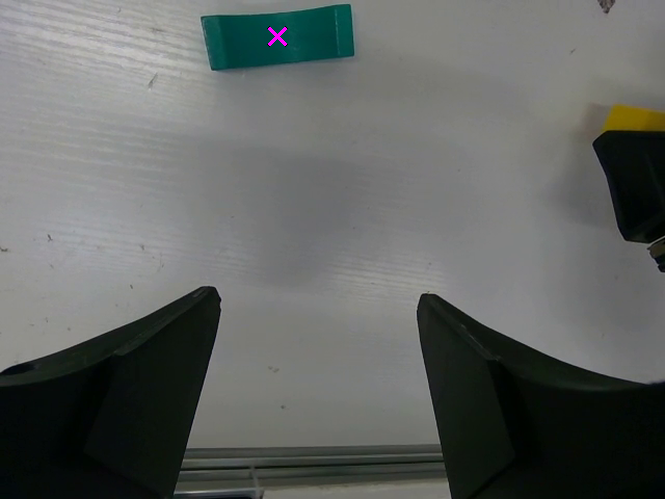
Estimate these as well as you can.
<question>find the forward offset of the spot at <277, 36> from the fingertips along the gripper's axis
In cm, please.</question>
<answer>~13.5 centimetres.</answer>
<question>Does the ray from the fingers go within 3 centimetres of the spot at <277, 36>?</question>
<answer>No.</answer>
